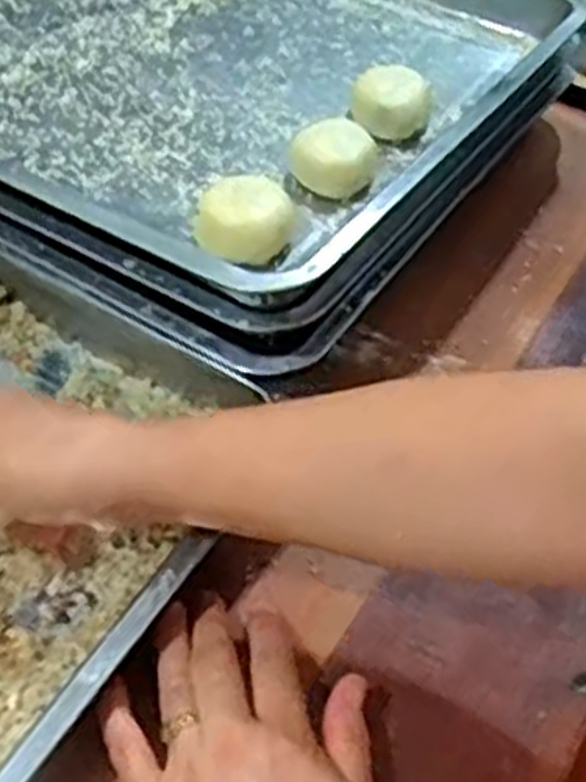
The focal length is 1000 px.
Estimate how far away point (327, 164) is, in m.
0.598
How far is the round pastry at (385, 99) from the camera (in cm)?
66.1
